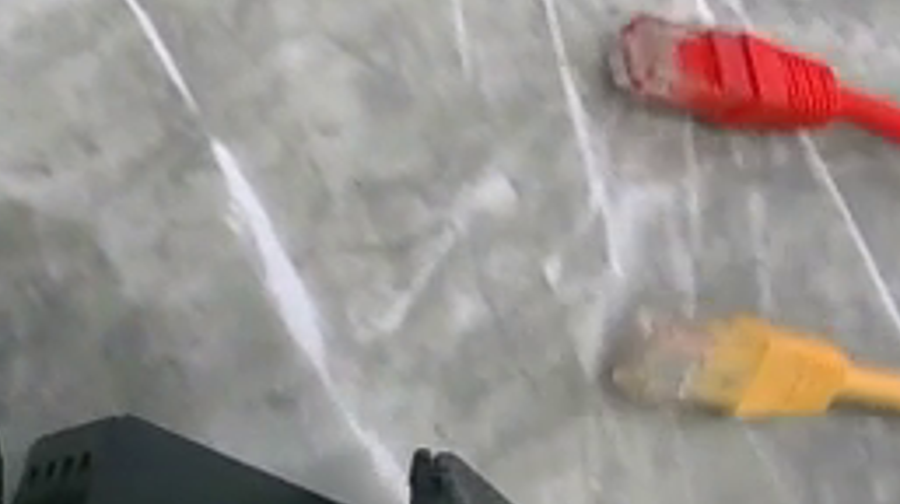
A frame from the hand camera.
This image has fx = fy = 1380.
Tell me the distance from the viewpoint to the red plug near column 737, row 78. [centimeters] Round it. roughly 22 centimeters
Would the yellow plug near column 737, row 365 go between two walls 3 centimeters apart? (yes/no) yes
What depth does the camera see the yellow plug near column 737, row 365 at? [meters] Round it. roughly 0.21 meters
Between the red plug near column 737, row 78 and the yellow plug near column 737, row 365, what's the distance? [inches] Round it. roughly 2 inches
